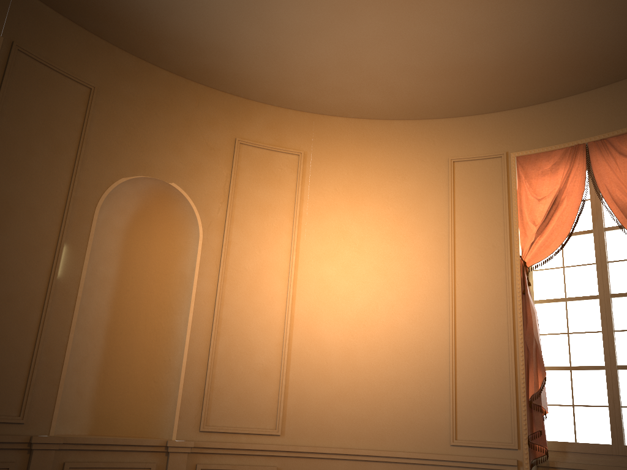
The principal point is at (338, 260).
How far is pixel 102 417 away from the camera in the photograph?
185 inches

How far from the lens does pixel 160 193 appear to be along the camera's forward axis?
5138 mm

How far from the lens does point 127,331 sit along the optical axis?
4955 mm

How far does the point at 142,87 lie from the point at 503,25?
323cm

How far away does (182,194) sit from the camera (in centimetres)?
508

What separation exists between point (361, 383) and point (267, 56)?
3.13 meters

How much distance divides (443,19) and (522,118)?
1565mm

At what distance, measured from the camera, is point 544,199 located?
5135 millimetres

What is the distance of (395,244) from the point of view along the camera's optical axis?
544 cm

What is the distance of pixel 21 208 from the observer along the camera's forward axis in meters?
4.11

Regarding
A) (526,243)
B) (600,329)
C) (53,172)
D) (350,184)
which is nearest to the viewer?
(53,172)

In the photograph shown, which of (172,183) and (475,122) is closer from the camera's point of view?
(172,183)

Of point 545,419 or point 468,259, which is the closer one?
point 545,419

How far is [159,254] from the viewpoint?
5219mm

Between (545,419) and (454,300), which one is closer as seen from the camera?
(545,419)

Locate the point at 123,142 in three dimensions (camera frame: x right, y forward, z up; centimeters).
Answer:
(-191, 482, 105)

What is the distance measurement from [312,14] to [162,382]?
3.40 m

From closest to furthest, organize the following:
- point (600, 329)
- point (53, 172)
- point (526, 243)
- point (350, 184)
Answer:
point (53, 172) < point (600, 329) < point (526, 243) < point (350, 184)

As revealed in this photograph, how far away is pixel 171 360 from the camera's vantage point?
4864 millimetres

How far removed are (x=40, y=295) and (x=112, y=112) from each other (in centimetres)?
173

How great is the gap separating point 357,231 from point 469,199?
117 centimetres

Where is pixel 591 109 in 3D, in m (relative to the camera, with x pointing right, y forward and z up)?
(2.38, 5.12, 1.42)

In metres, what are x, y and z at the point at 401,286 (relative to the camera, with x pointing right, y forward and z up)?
(0.61, 5.30, -0.25)
